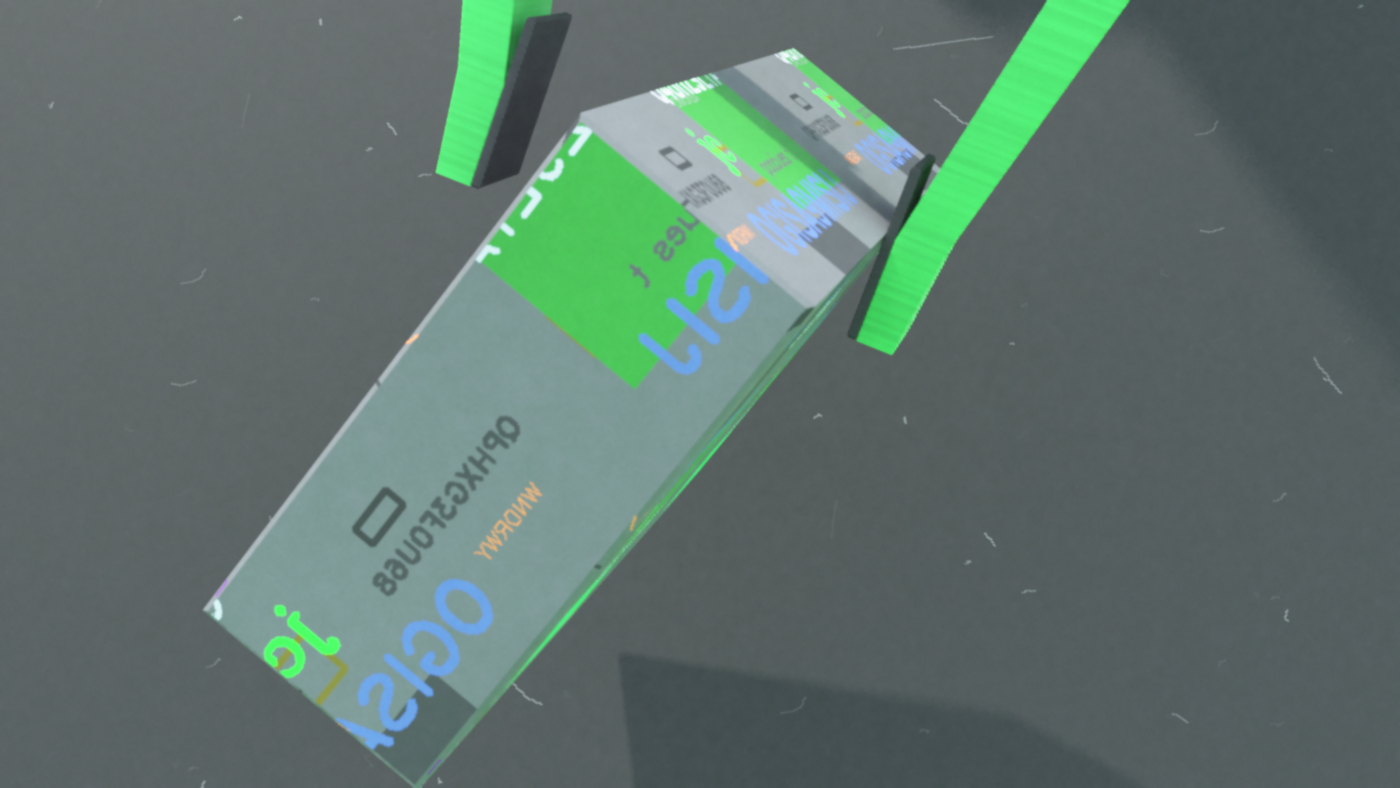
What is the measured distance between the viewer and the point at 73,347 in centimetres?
51.9

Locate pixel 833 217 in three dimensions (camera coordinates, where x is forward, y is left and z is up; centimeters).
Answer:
(34.6, -2.0, 2.7)

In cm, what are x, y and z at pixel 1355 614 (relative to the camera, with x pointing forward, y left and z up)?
(50.3, -14.4, -4.8)

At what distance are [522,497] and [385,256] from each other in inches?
9.11

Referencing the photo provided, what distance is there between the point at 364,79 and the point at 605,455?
26.1 cm

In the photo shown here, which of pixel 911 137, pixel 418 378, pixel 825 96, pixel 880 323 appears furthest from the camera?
pixel 911 137

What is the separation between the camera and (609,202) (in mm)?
295

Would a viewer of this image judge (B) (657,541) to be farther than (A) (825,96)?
Yes

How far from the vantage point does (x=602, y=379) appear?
0.299 meters

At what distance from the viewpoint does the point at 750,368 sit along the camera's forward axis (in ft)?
0.969

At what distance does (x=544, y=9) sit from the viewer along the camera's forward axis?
0.387 meters

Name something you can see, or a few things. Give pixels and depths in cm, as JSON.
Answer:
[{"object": "box", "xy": [563, 396], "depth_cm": 30.1}]

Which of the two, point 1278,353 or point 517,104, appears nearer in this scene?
point 517,104

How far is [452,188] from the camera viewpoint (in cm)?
53.2

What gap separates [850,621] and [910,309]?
150mm

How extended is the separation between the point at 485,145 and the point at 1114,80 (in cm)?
21.6

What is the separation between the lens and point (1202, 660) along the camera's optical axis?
49.9 cm

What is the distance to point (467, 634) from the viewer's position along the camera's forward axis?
12.22 inches
